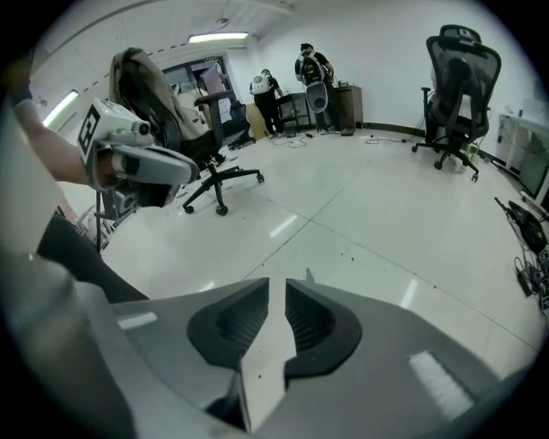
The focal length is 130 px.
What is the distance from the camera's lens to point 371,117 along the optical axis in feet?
5.23

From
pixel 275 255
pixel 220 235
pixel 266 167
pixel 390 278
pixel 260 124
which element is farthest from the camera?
pixel 260 124

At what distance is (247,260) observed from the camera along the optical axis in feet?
1.48

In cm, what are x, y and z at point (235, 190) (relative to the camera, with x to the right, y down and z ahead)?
(-33.5, -19.6, 95.0)

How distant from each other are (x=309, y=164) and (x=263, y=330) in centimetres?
107.0

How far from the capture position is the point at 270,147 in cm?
189.4

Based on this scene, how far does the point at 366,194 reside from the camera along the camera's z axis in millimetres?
557

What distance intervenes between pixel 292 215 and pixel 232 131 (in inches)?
24.33

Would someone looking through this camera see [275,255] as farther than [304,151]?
No

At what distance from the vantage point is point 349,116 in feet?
4.97

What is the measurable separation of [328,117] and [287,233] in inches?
86.95

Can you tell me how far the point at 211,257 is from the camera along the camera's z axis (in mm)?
498

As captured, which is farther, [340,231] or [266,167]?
[266,167]

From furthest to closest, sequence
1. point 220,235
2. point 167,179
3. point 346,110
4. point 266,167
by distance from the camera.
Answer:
point 346,110 → point 266,167 → point 220,235 → point 167,179

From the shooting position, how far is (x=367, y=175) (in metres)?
0.68

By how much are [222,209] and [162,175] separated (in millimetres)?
634

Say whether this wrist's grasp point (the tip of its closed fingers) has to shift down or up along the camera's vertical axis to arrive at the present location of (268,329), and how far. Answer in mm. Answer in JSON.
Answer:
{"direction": "down", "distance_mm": 238}

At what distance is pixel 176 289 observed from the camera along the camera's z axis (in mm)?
403

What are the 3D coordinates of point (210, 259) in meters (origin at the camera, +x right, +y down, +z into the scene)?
(-0.290, 0.183, 0.492)

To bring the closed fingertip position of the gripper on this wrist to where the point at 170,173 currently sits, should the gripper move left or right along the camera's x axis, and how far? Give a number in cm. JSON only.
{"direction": "left", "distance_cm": 11.0}

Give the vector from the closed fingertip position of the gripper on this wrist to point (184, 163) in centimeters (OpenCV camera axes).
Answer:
(-10.3, -11.4, 1.7)

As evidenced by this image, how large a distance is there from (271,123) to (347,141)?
1.87 m

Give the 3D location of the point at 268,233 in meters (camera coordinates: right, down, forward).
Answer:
(-0.042, 0.073, 0.526)

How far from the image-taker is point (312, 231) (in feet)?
1.58

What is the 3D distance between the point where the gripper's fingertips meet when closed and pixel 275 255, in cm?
34.4

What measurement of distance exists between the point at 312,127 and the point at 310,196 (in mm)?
2795

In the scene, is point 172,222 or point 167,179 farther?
point 172,222
